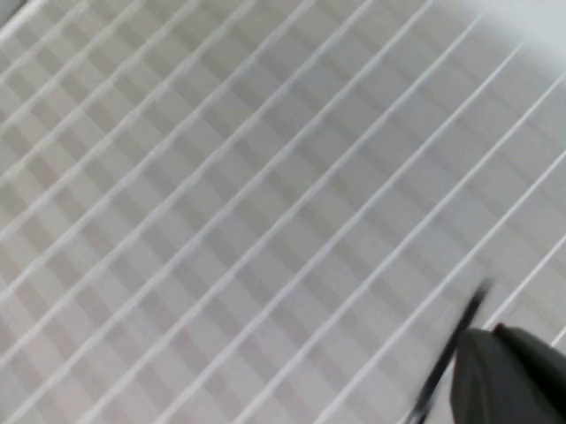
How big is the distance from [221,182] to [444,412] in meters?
0.279

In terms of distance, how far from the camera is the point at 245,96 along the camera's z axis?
0.533 m

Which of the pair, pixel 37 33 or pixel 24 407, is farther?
pixel 37 33

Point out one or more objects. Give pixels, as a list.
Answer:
- pen (451, 349)

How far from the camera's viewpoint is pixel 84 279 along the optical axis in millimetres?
494

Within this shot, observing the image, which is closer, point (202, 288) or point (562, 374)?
point (562, 374)

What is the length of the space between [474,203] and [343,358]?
18.0cm

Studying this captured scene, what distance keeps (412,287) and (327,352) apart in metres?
0.093

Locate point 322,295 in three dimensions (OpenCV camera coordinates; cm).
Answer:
(3.6, 6.4, 47.3)

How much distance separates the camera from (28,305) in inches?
19.28

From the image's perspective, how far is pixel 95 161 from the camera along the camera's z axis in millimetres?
529

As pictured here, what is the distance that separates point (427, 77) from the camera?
51.9cm

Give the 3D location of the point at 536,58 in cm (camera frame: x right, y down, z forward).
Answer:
(23.8, -15.4, 50.5)

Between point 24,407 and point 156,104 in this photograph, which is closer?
point 24,407

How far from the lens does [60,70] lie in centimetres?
56.3

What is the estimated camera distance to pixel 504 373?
9.3 cm

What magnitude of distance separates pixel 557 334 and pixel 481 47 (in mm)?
274

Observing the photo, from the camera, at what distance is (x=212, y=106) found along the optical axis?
535 mm
